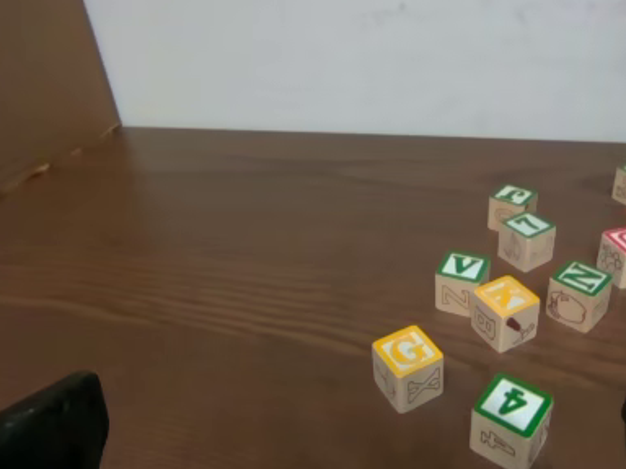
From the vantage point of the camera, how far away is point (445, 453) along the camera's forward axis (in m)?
0.269

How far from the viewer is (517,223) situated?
38.0 centimetres

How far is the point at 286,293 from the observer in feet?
1.300

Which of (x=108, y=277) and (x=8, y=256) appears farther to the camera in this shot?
(x=8, y=256)

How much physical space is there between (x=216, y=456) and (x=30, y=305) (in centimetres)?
22.5

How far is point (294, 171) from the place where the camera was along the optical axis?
1.878ft

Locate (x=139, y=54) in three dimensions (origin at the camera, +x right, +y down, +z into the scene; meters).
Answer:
(-0.220, -0.230, 0.689)

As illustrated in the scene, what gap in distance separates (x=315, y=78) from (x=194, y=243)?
26.5 cm

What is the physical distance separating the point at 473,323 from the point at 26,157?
0.541m

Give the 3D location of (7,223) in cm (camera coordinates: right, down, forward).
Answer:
(-29.9, -1.1, 54.7)

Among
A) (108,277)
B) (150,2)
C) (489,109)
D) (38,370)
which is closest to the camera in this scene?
(38,370)

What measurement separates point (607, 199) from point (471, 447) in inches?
11.47

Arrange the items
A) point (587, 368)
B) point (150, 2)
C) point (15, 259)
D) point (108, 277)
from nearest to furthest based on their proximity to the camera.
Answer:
point (587, 368), point (108, 277), point (15, 259), point (150, 2)

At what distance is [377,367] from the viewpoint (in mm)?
301

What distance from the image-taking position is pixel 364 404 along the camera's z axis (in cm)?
30.2

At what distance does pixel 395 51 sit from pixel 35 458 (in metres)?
0.561

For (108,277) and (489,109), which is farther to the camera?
(489,109)

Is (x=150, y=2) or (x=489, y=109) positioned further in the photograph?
(x=150, y=2)

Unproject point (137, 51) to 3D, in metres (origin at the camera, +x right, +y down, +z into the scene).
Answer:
(-0.221, -0.234, 0.687)

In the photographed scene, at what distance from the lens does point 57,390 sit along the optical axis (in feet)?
0.290

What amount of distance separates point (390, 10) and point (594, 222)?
0.304m

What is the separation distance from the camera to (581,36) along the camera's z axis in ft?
1.642

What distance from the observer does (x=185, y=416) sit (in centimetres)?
31.4
